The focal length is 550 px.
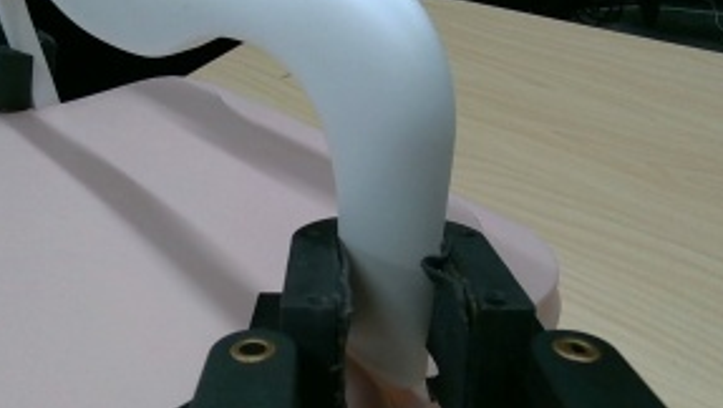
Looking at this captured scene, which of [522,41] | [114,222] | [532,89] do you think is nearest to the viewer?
[114,222]

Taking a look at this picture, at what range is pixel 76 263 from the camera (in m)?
0.140

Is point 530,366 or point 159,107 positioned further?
point 159,107

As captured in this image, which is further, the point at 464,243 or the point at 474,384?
the point at 464,243

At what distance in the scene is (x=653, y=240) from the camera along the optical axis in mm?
347

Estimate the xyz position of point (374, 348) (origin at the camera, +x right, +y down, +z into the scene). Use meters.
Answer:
(0.002, 0.026, 0.099)

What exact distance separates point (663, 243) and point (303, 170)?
0.878 ft

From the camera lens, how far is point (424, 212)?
0.288 feet

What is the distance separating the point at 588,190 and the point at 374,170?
0.341 metres

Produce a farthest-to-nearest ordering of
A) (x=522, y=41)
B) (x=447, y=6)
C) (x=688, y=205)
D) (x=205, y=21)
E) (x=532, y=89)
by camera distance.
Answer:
1. (x=447, y=6)
2. (x=522, y=41)
3. (x=532, y=89)
4. (x=688, y=205)
5. (x=205, y=21)

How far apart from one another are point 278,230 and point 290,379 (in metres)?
0.088

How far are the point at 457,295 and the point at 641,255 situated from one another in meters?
0.304

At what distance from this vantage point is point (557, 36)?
1.803 feet

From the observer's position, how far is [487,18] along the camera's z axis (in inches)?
23.55

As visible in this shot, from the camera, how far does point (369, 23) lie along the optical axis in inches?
3.03

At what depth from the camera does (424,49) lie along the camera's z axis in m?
0.079

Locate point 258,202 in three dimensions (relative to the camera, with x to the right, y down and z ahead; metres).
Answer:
(-0.031, 0.000, 0.163)

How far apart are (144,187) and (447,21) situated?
50.4 centimetres

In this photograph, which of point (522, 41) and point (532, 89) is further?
point (522, 41)

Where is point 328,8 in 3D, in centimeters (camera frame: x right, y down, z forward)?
(-0.5, -2.7, 7.8)

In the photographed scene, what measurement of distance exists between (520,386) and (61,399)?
79 millimetres

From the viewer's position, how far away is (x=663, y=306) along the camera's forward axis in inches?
12.26

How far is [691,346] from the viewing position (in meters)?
0.291
